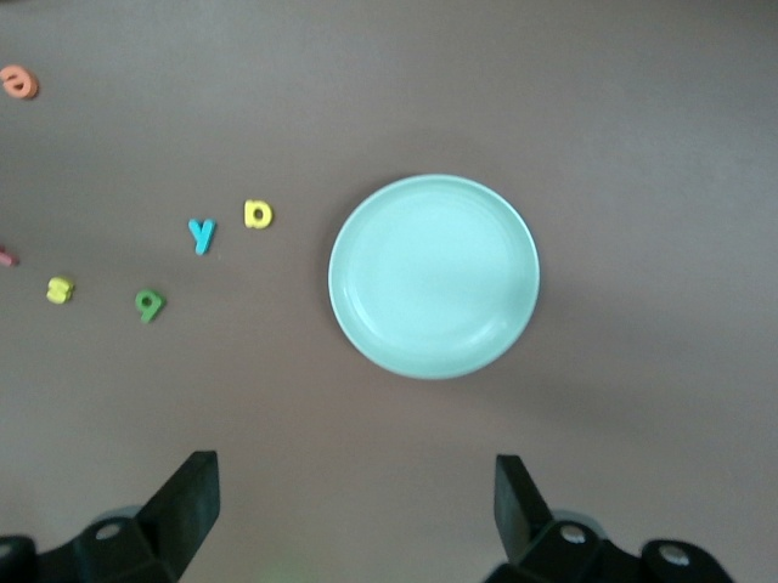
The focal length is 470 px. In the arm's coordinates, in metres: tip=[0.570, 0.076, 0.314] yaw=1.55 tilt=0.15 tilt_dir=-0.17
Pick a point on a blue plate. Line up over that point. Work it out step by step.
Blue plate: pixel (435, 270)
Where the gripper would land: (384, 270)
Gap right in the picture: about 0.050 m
Gap up in the picture: about 0.000 m
Picture right, in the arm's axes = (cos(yaw), sin(yaw)) = (cos(1.55), sin(1.55)) = (0.021, 1.000)
Picture up, in the arm's axes = (-sin(yaw), cos(yaw)) = (-1.000, 0.021)
Move = gap right * picture right + gap up * picture up = 0.050 * (0.021, 1.000) + 0.000 * (-1.000, 0.021) = (0.001, 0.050) m
Goal = tip + move = (0.570, 0.076) + (0.001, 0.050) = (0.571, 0.126) m
Distance to move = sqrt(0.001^2 + 0.050^2) = 0.050 m
Lined up to begin with (within 0.02 m)? 0.050 >= 0.02, so no
